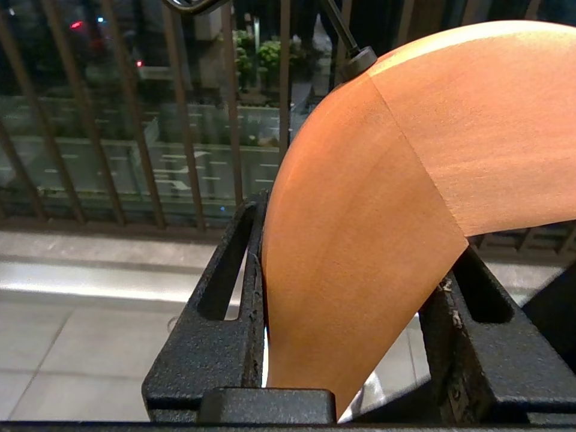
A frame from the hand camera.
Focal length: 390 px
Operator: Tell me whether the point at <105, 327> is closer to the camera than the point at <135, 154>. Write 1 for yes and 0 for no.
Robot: 0
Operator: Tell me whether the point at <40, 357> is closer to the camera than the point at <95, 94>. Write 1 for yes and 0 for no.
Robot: 0
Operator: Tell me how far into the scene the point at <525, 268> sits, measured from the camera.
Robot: The depth of the point at <525, 268> is 1.18 m.
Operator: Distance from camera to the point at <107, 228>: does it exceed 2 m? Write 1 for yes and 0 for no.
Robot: 0
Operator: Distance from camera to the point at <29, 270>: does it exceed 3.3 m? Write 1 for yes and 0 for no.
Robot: 0
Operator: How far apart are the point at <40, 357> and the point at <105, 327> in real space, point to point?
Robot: The vector from the point at <40, 357> to the point at <105, 327> has a length of 0.20 m.
